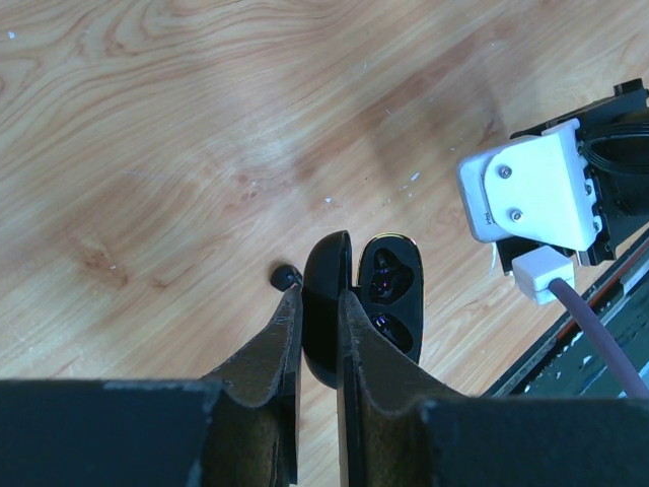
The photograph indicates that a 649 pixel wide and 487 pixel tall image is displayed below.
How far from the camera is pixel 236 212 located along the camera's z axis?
0.266 m

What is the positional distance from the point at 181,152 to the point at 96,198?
1.99 inches

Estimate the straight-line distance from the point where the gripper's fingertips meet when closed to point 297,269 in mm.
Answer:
139

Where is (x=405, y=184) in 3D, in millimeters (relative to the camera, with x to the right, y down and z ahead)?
(58, -42, 314)

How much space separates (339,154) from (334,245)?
15.8cm

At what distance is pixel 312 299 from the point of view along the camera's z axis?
13.8 cm

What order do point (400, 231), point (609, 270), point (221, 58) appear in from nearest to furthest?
1. point (221, 58)
2. point (400, 231)
3. point (609, 270)

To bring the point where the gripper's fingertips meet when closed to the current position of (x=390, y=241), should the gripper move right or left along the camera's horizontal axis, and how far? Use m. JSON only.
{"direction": "right", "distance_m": 0.024}

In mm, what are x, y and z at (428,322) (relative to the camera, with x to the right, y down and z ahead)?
(83, 63, 348)

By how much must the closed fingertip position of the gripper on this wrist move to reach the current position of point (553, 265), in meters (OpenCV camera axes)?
(0.096, -0.010, 0.032)

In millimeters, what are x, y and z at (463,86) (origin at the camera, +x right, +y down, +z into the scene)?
(102, -114, 320)

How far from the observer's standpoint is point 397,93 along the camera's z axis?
0.297m

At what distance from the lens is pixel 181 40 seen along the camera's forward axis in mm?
235

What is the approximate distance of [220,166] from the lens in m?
0.257

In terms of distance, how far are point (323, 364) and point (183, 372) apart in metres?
0.165

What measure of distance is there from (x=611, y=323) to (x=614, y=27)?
0.289 metres

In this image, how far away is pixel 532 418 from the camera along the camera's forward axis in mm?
33

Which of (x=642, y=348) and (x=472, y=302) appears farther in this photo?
(x=642, y=348)

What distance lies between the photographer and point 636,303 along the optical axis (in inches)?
18.55

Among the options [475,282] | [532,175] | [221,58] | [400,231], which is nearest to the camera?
[532,175]

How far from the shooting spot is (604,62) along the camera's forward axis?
37.9 centimetres

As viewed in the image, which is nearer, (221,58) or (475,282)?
(221,58)

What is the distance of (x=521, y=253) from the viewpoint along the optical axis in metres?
0.201

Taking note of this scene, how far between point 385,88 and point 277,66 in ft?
0.251

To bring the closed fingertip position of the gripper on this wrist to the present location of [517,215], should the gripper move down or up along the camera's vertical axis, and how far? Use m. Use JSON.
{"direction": "up", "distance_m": 0.031}

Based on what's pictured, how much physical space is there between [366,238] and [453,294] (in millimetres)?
98
